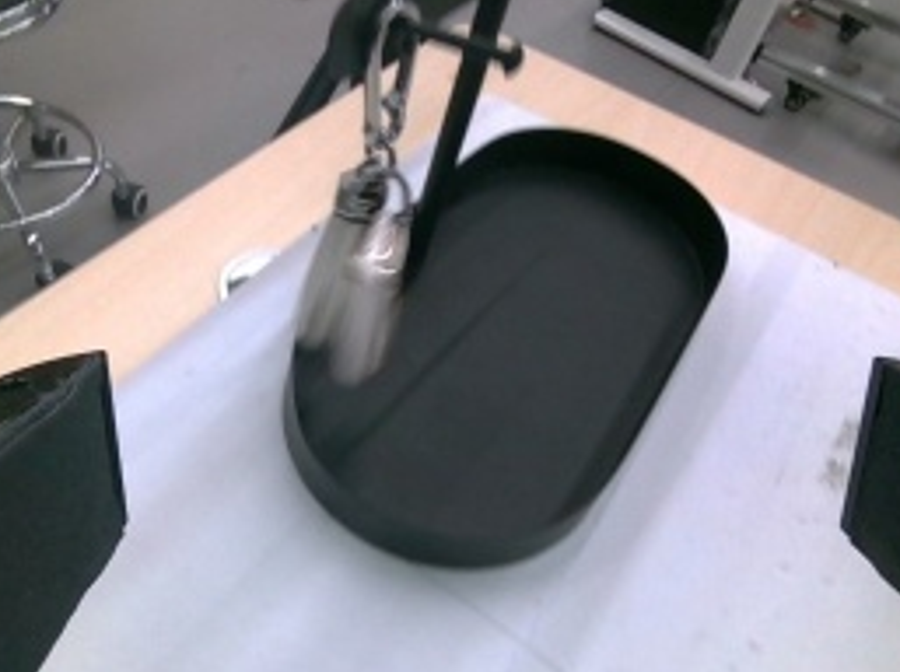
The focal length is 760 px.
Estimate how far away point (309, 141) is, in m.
0.49
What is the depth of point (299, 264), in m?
0.39
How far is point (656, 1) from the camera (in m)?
1.99
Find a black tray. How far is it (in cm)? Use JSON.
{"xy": [453, 456], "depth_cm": 33.2}
